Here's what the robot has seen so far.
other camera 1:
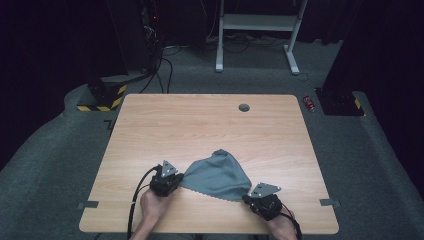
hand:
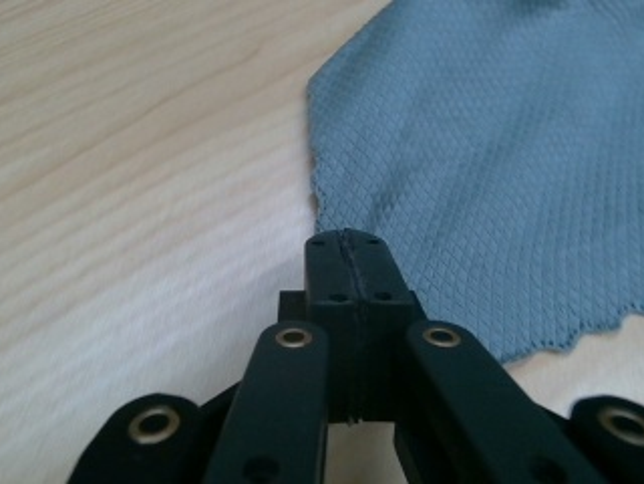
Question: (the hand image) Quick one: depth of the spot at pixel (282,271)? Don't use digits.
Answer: one hundred sixteen millimetres

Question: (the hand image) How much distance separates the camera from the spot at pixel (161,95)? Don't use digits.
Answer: one hundred forty-five millimetres

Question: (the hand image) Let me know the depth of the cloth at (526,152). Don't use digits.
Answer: one hundred thirty-one millimetres

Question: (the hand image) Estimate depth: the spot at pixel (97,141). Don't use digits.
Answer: one hundred thirty-four millimetres

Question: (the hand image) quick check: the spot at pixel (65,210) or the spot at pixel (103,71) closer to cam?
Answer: the spot at pixel (65,210)

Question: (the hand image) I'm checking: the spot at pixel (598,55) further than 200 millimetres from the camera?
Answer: no

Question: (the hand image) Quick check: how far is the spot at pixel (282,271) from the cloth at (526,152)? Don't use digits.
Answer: eighty millimetres

